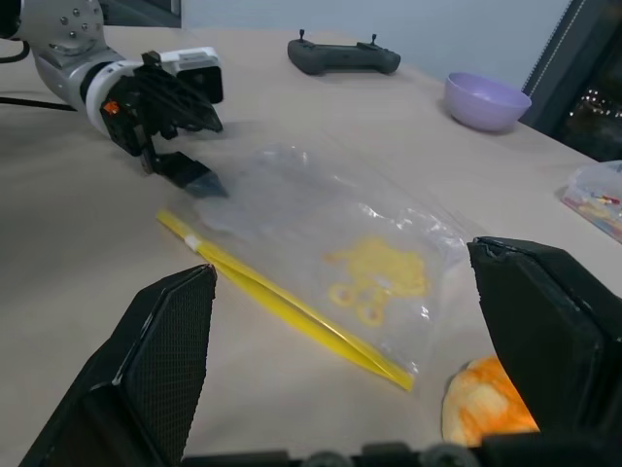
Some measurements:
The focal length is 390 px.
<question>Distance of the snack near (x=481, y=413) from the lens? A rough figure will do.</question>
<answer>~216 mm</answer>
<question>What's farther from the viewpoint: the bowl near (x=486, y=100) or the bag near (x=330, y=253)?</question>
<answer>the bowl</answer>
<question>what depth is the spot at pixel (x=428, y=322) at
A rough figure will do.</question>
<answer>~272 mm</answer>
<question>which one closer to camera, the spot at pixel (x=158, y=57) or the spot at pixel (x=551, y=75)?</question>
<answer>the spot at pixel (x=158, y=57)</answer>
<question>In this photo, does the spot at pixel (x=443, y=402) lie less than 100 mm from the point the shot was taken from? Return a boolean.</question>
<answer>false</answer>
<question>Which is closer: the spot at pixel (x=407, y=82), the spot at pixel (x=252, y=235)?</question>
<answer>the spot at pixel (x=252, y=235)</answer>
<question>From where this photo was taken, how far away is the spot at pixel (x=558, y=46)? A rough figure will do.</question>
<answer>~741 mm</answer>
